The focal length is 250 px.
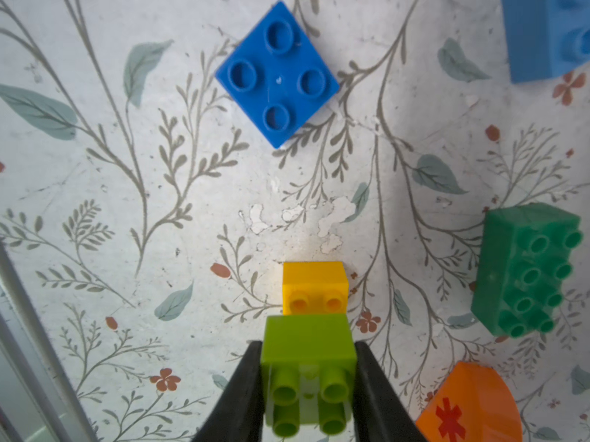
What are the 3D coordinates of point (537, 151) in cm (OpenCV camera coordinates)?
(12.1, -3.2, 11.6)

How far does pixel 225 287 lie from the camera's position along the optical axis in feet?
0.46

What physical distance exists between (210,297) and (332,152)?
3.88 inches

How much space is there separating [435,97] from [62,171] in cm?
16.9

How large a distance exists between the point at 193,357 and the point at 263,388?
0.09 metres

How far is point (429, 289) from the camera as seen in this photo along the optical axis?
144mm

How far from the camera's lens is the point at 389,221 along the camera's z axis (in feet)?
0.42

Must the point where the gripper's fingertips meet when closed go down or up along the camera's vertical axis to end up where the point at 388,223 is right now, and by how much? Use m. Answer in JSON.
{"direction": "up", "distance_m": 0.048}

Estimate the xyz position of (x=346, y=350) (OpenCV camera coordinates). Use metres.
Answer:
(0.018, 0.041, 0.084)

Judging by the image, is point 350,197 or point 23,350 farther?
point 23,350

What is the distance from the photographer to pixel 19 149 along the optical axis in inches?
4.41

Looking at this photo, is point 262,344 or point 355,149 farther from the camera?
point 355,149

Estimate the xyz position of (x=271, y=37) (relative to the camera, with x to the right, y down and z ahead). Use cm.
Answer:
(-0.8, -5.8, 8.3)

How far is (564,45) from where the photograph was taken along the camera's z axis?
0.08m

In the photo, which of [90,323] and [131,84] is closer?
[131,84]

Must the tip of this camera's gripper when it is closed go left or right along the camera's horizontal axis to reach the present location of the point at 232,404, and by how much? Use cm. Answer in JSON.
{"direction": "left", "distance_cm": 2.2}

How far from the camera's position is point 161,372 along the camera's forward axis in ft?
0.53

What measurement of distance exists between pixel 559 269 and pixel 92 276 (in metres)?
0.24

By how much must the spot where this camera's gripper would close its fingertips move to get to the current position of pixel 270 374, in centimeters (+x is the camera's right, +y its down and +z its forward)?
(-1.4, -0.1, -1.3)

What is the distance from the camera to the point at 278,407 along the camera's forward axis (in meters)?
0.09

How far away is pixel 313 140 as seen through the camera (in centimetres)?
11.2

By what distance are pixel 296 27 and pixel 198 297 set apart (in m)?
0.13

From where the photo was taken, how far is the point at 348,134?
0.365 ft

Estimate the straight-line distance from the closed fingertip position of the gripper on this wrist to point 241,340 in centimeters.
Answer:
7.2

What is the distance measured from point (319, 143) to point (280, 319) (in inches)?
2.87

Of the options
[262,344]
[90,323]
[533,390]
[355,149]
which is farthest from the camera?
[533,390]

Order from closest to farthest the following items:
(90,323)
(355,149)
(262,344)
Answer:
1. (262,344)
2. (355,149)
3. (90,323)
